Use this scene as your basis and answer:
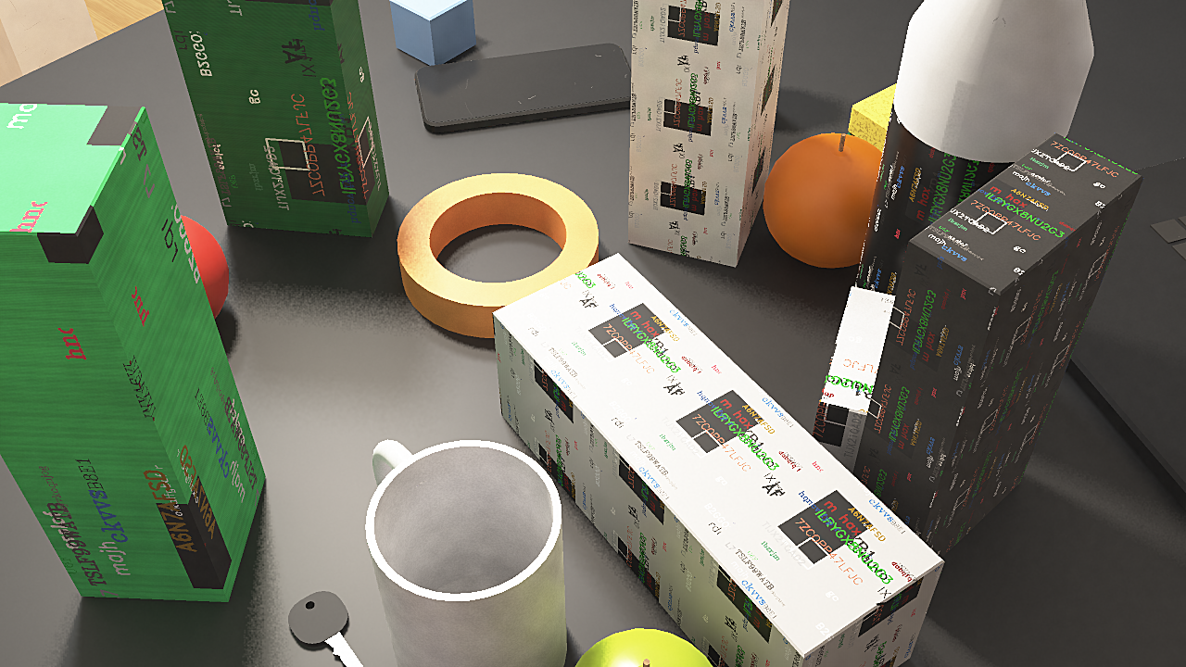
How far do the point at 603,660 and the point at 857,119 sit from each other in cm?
42.1

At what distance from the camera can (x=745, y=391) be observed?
521 mm

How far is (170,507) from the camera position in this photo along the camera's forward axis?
484mm

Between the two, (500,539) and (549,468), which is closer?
(500,539)

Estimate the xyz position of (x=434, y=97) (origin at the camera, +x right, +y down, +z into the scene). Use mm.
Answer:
(-104, -154, 788)

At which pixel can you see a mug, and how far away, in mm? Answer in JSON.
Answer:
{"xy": [465, 547], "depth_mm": 522}

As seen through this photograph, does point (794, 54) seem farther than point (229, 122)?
Yes

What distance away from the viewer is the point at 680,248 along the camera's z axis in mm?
688

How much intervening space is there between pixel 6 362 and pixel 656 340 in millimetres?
263

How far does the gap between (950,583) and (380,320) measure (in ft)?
1.054

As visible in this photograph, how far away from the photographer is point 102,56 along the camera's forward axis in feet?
2.751

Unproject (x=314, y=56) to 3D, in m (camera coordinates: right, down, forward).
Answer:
(-0.142, -0.141, 0.618)

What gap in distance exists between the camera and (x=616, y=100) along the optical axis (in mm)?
786

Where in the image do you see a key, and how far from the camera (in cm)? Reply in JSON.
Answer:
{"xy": [322, 624], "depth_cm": 52.3}

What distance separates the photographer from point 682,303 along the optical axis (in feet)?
2.180

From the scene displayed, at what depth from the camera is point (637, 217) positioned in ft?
2.239

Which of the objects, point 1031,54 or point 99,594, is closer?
point 1031,54

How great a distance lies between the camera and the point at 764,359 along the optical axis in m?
0.635

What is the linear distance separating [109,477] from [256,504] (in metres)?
0.105
